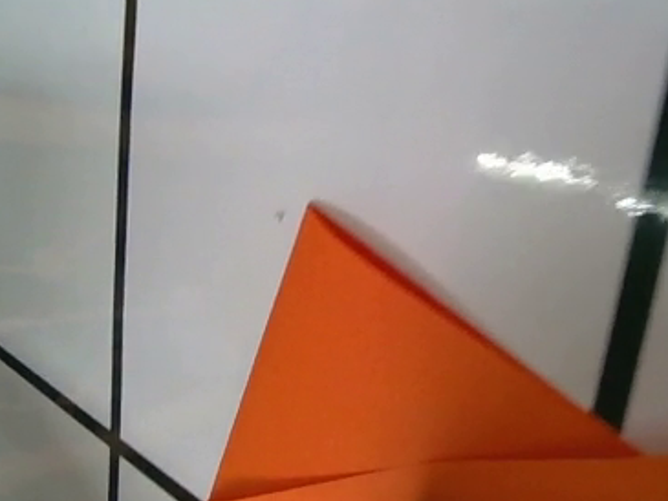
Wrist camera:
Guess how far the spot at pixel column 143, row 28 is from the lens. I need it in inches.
5.2 inches
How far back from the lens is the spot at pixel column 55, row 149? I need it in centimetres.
15.8 centimetres
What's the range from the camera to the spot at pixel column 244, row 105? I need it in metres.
0.113 metres
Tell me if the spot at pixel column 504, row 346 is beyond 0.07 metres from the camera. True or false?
true
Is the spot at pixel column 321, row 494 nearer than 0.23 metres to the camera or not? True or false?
true
